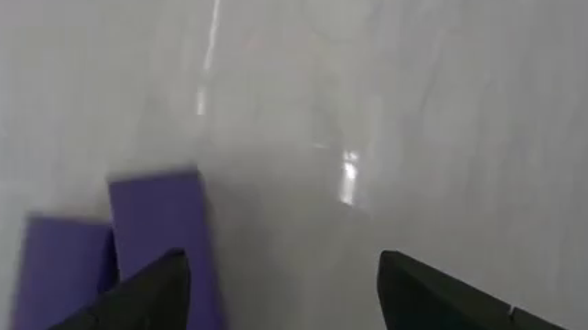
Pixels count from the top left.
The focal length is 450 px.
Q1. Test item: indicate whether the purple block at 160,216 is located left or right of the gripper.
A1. Left

